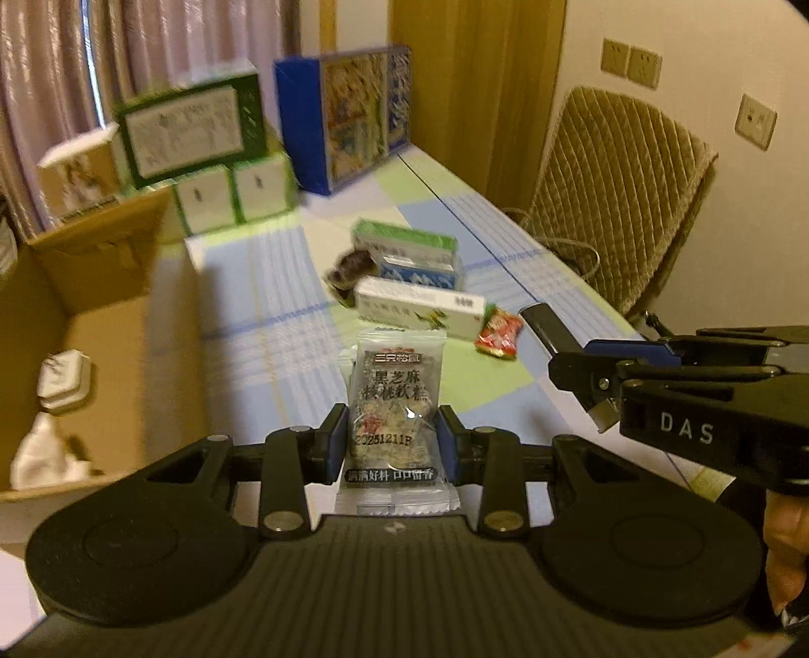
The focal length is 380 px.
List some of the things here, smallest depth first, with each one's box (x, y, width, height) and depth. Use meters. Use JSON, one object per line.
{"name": "red candy wrapper", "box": [474, 305, 49, 55], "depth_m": 0.358}
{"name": "green and white box", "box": [354, 277, 132, 64], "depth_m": 0.365}
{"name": "open cardboard box", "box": [0, 189, 208, 365], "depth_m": 0.368}
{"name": "blue cardboard box", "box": [378, 257, 83, 33], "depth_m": 0.380}
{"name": "green and white box", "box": [117, 60, 151, 128], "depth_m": 0.401}
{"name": "green and white box", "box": [352, 219, 106, 47], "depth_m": 0.404}
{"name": "white medicine box", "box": [175, 166, 62, 68], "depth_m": 0.470}
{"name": "white medicine box", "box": [233, 152, 63, 70], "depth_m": 0.501}
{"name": "blue cardboard box", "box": [275, 46, 137, 149], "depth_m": 0.522}
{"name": "brown quilted chair", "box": [523, 87, 194, 232], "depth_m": 0.711}

